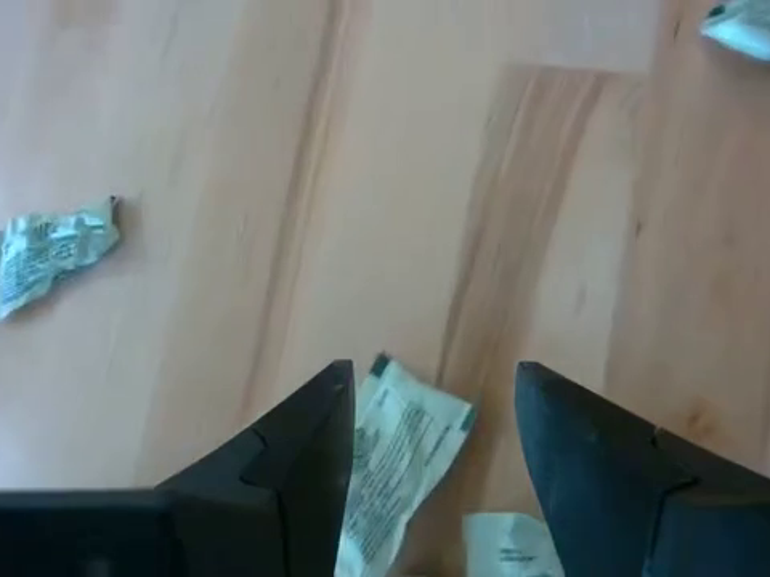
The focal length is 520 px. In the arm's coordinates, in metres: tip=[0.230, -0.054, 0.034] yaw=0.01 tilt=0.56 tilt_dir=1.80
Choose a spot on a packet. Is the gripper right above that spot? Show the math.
Packet: at (401, 457)
Spot straight below the gripper: (443, 386)
Error right in the picture ≈ -0.012 m
Error up in the picture ≈ -0.019 m
Picture right, in the arm's axes = (cos(yaw), sin(yaw)) = (cos(0.01), sin(0.01)) = (1.000, 0.010)
Picture up, in the arm's axes = (-sin(yaw), cos(yaw)) = (-0.010, 1.000)
Move = error right × picture right + error up × picture up = -0.012 × (1.000, 0.010) + (-0.019) × (-0.010, 1.000) = (-0.012, -0.019) m
New position = tip + move = (0.230, -0.054) + (-0.012, -0.019) = (0.218, -0.073) m
Length of the move = √((-0.012)² + (-0.019)²) = 0.022 m
Lined up (within 0.02 m)? 0.022 ≥ 0.02, so no
